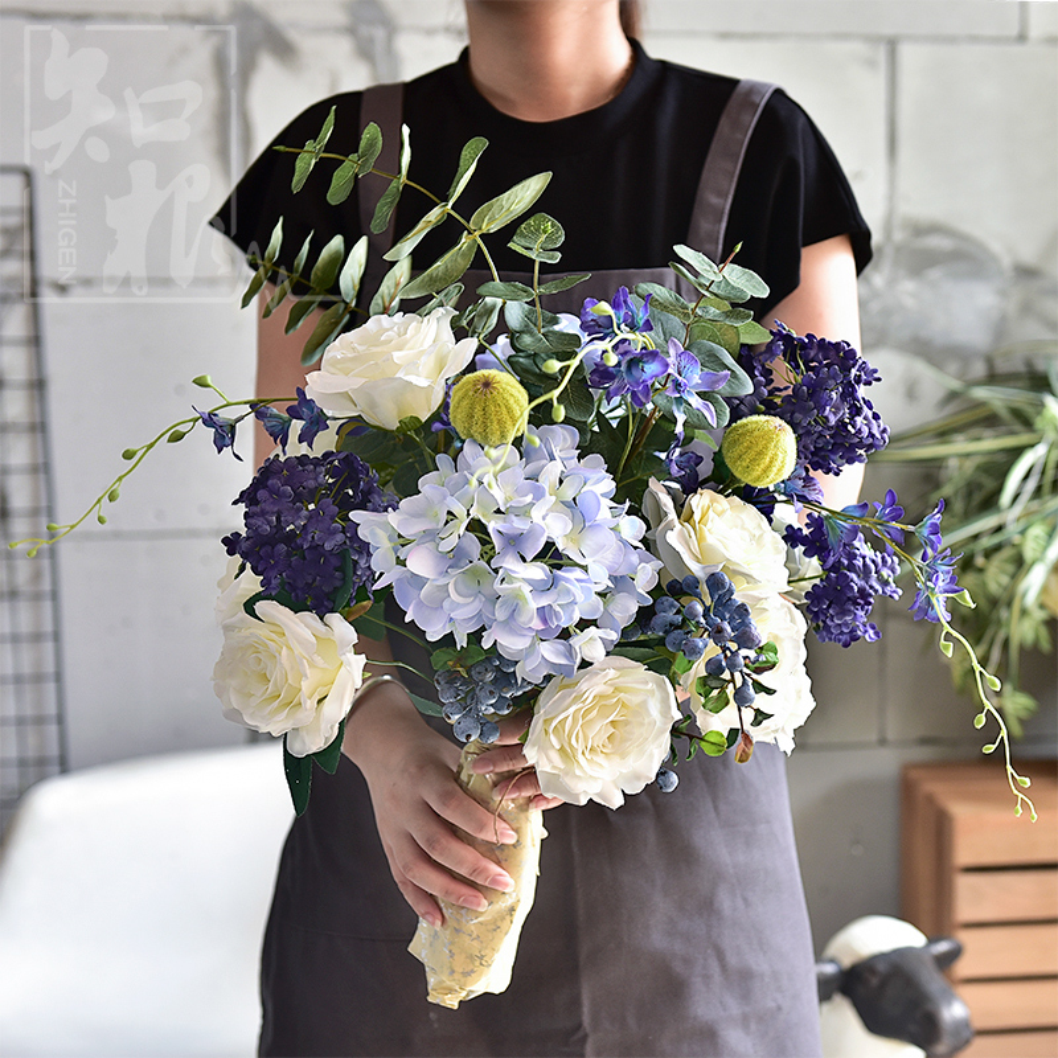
<question>Which one is deeper in the image, the paper wrapping cone or the black t-shirt?</question>
<answer>The black t-shirt.</answer>
<question>Is it the case that the bouquet near [548, 516] lies farther from the camera than the spot at pixel [466, 794]? (Y/N)</question>
<answer>N.</answer>
<question>Please compare the short sleeve near [791, 200] and the light purple hydrangea near [517, 553] and say which is nearer to the camera.</question>
<answer>The light purple hydrangea.</answer>
<question>Report the depth value at the spot at pixel [587, 132]. (in mm)</question>
<answer>Around 1161 millimetres.</answer>
<question>Need depth of the spot at pixel [271, 511] from the camera. (in mm)</question>
<answer>Around 827 millimetres.</answer>
<question>Could you tell me how far apart the paper wrapping cone near [489, 929] and the bouquet near [548, 516] really are? (in mm)</question>
<answer>Around 301 millimetres.</answer>
<question>Report the depth value at the spot at pixel [370, 114]. (in mm)</question>
<answer>Around 1178 millimetres.</answer>
